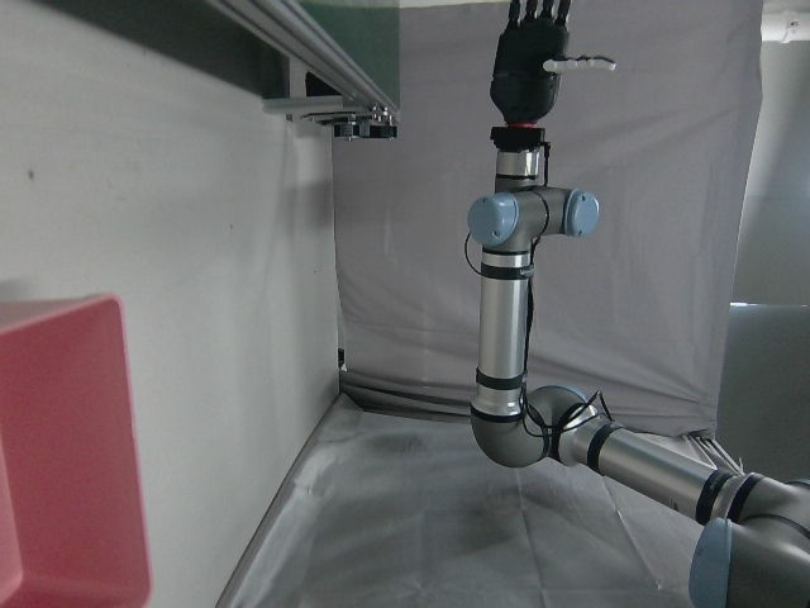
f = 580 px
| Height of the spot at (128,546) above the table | 9.0 centimetres. |
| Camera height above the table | 34.4 centimetres. |
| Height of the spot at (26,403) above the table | 3.4 centimetres. |
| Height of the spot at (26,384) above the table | 3.7 centimetres. |
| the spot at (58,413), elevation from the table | 5.5 centimetres. |
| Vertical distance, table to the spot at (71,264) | 0.0 centimetres. |
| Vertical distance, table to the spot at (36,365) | 4.6 centimetres. |
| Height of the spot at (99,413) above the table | 8.3 centimetres. |
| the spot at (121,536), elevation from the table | 8.6 centimetres. |
